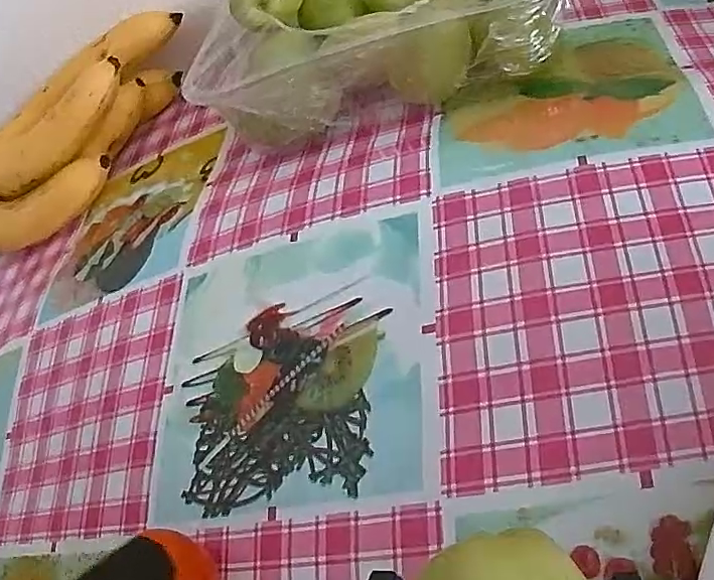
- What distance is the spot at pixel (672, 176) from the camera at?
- Around 205 mm.
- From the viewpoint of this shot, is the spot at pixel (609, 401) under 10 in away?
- Yes
